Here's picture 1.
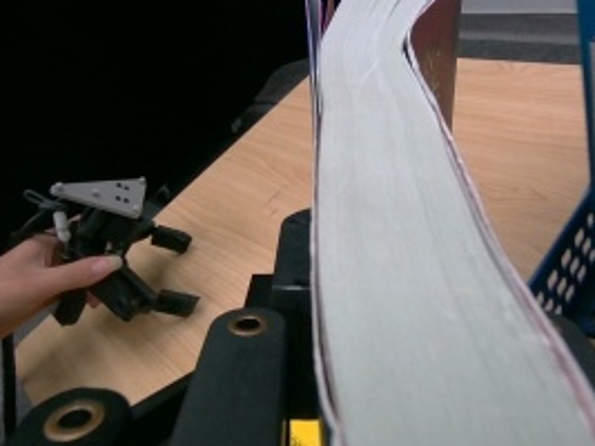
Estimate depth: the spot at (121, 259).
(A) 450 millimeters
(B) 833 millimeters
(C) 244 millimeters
A

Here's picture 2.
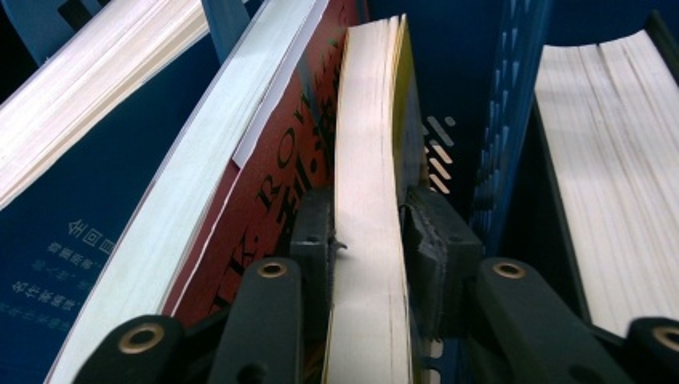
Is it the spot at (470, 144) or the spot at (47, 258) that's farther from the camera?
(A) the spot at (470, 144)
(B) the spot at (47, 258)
A

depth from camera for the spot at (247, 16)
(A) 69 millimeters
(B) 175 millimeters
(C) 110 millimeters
C

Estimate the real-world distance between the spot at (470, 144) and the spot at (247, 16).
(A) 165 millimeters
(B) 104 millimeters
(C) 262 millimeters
A

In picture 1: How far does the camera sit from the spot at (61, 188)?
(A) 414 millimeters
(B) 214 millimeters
A

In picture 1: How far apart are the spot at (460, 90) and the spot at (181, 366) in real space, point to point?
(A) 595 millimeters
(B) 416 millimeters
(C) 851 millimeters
B

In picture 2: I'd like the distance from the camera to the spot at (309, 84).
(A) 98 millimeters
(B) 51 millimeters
A

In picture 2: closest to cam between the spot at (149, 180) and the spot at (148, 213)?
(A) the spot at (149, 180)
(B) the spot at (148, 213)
B

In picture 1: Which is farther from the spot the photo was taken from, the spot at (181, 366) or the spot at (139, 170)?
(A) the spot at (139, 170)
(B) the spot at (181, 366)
A

